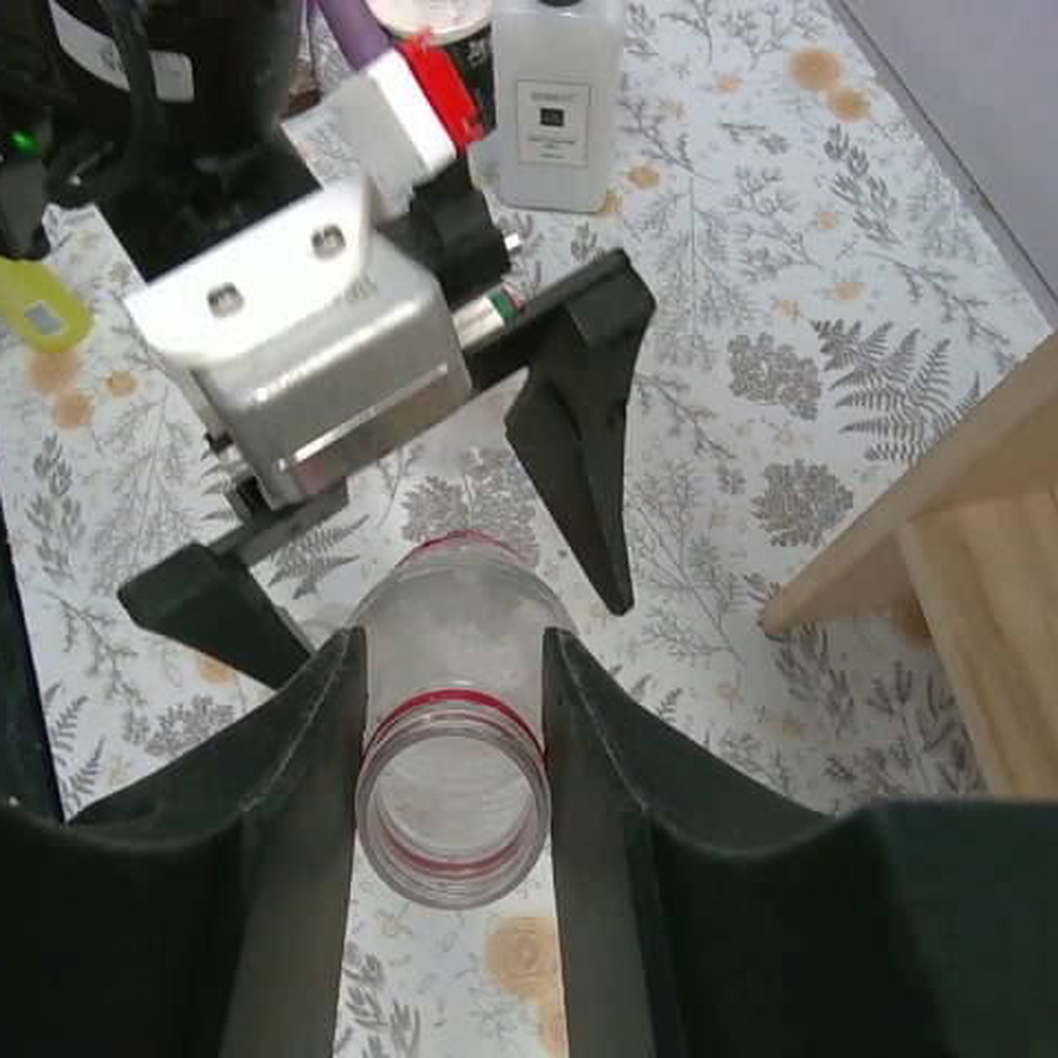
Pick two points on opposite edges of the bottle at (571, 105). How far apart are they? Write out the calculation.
Real size ≈ 7.4 cm
Opposite edges: (497, 105), (616, 105)
Apparent size = 616 - 497 = 119 px
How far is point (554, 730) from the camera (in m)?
0.13
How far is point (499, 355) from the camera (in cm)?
20.1
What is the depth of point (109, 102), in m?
0.19
